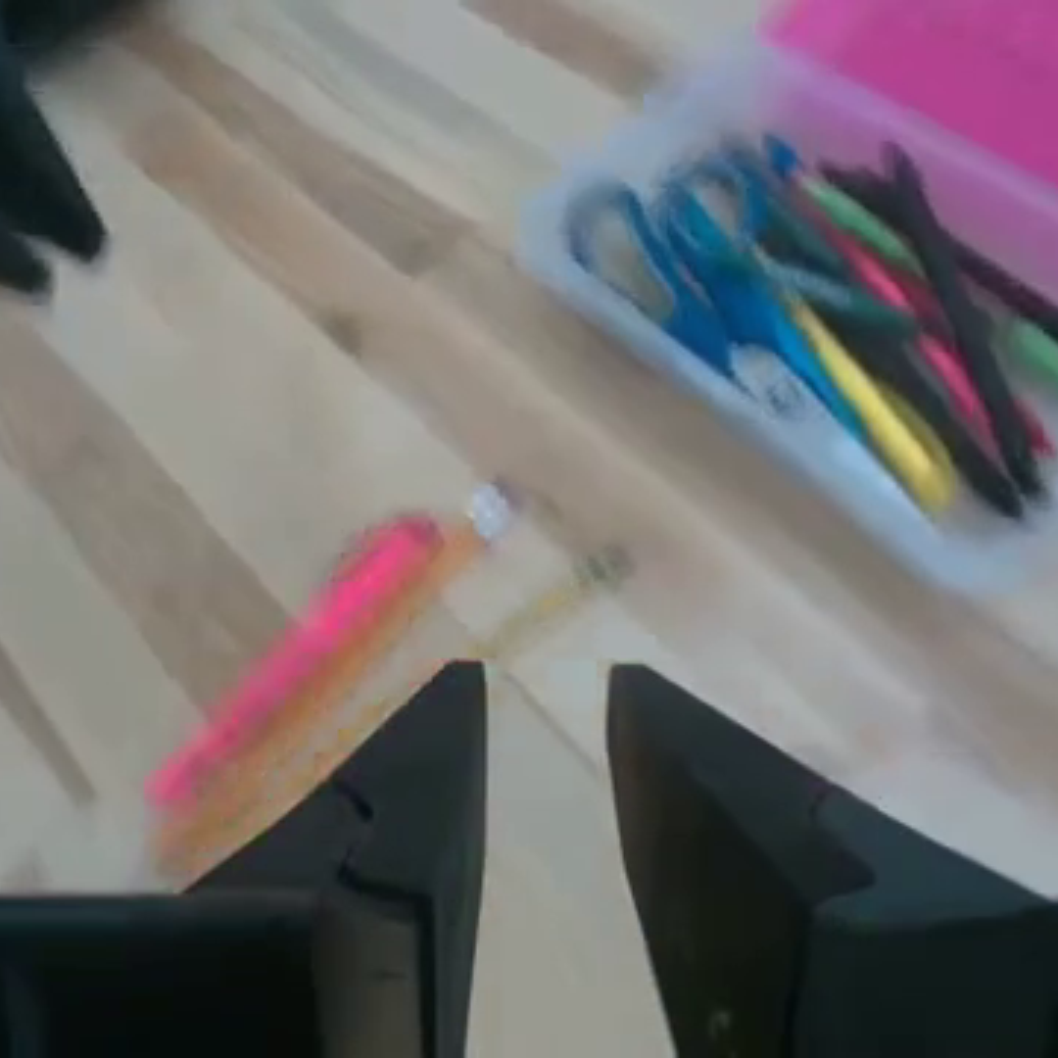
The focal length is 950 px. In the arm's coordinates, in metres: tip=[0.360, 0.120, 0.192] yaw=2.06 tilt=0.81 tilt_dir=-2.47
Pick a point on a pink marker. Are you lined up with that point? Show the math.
Pink marker: pixel (401, 548)
Where the gripper would land if lowered vertically: (617, 873)
Gap right in the picture ≈ -0.071 m
Gap up in the picture ≈ 0.115 m
Picture right, in the arm's axes = (cos(yaw), sin(yaw)) = (cos(2.06), sin(2.06)) = (-0.470, 0.883)
Picture up, in the arm's axes = (-sin(yaw), cos(yaw)) = (-0.883, -0.470)
Move = gap right × picture right + gap up × picture up = -0.071 × (-0.470, 0.883) + 0.115 × (-0.883, -0.470) = (-0.068, -0.117) m
Target = tip + move = (0.360, 0.120) + (-0.068, -0.117) = (0.292, 0.003) m
Length of the move = √((-0.068)² + (-0.117)²) = 0.135 m
Lined up (within 0.02 m)? 0.135 ≥ 0.02, so no
